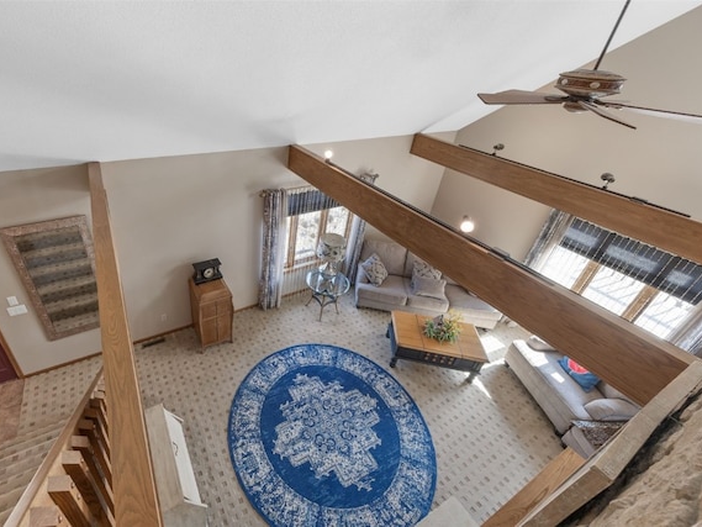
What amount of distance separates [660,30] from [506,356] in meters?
4.51

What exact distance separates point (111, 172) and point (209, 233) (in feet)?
4.13

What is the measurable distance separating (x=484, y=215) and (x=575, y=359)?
472 centimetres

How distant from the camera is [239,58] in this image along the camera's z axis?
215cm

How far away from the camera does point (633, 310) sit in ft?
15.4

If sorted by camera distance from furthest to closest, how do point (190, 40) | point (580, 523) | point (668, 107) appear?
1. point (668, 107)
2. point (190, 40)
3. point (580, 523)

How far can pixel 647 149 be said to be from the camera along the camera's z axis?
4.23 m

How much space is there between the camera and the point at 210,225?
4234mm

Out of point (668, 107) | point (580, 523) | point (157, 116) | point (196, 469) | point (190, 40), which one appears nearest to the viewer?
point (580, 523)

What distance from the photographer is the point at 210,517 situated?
9.90ft

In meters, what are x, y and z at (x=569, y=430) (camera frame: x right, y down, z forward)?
(2.70, 2.06, 4.07)

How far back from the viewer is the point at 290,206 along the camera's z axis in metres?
4.85

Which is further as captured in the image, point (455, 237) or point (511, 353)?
point (511, 353)

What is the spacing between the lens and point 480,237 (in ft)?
20.6

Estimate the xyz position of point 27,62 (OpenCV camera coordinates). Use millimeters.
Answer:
(-1679, -1045, 1716)

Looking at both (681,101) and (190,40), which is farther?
(681,101)

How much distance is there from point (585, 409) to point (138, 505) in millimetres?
4772

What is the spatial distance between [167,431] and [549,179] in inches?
185

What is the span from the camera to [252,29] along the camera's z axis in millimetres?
1922

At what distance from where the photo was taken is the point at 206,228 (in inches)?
167

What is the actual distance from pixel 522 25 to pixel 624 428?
10.4 ft

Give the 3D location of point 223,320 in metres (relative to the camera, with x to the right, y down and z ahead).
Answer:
(-1.71, 0.76, 4.44)

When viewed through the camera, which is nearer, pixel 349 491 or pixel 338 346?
pixel 349 491
